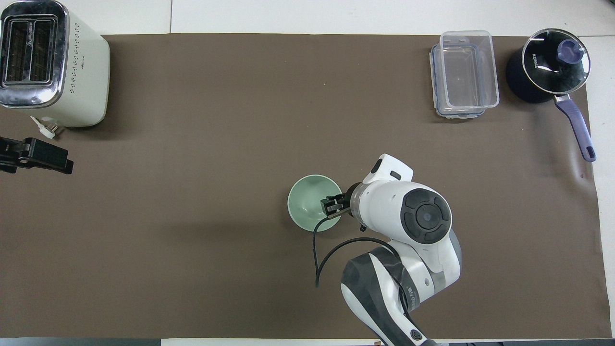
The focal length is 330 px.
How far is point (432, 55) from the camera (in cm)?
88.2
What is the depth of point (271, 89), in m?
0.89
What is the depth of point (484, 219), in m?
0.84
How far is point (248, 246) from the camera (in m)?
0.84
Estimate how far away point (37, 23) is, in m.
0.73
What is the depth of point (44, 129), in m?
0.85
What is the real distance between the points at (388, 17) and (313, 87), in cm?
29.2
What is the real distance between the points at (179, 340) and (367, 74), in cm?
83.5
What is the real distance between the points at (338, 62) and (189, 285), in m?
0.70
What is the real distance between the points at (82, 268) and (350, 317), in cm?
68.6
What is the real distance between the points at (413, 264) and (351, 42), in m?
0.65
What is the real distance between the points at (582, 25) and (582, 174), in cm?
41.6
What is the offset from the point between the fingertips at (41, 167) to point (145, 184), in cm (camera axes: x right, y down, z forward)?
-0.1, 3.9, 33.3
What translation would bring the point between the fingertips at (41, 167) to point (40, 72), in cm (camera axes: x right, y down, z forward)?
-17.9, -21.6, 21.7
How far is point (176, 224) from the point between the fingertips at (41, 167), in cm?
36.3
